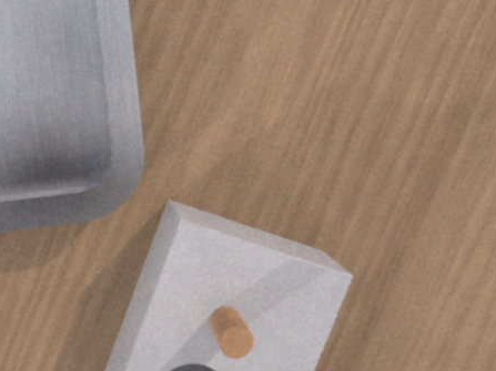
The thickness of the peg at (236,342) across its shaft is 0.9 cm.
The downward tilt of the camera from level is 72°.
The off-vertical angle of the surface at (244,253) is 90°.
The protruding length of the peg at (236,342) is 1.5 cm.
